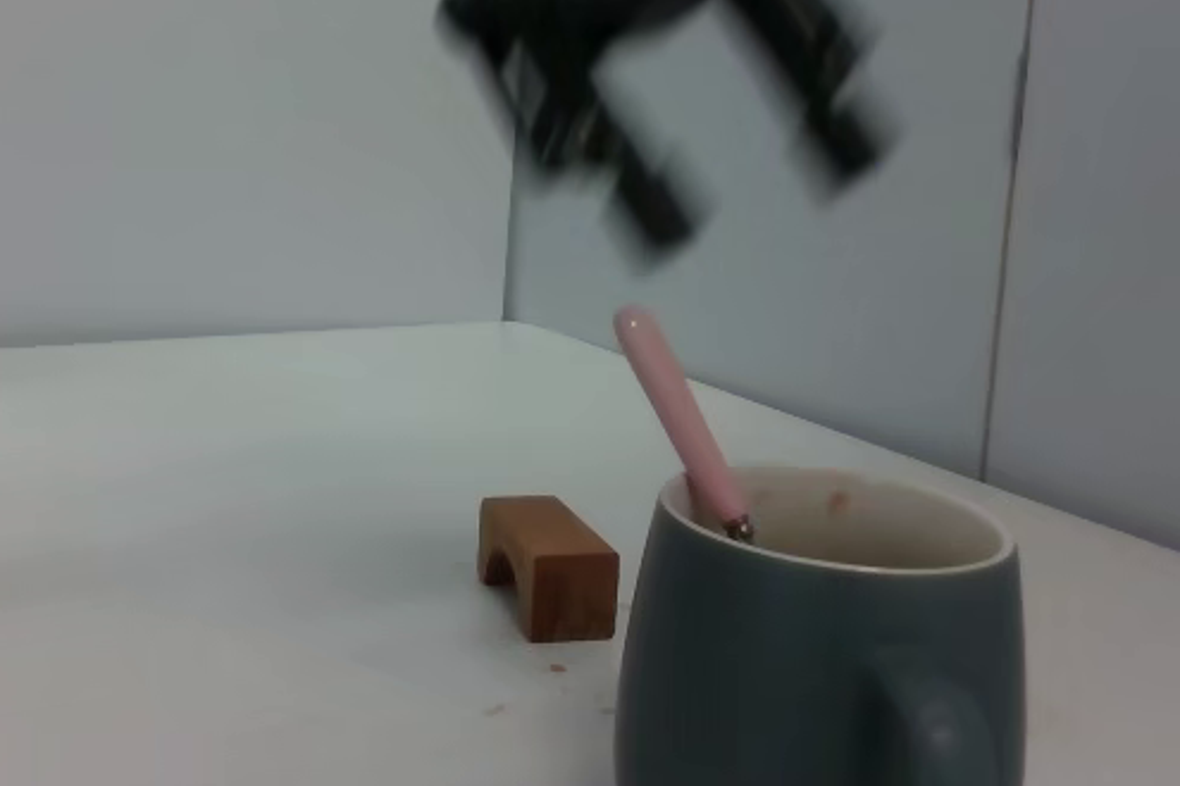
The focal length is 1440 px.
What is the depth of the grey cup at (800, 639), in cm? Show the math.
Physical span ≈ 8.2 cm
Endpoints: (628, 639), (1021, 639)
Span in pixels = 1021 - 628 = 393 px
Distance from the camera = focal length · physical span / span in pixels = 1440 · 8.2 / 393 = 30.0 cm
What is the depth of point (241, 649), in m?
0.449
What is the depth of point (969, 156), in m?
0.687
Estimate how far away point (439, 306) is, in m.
0.989
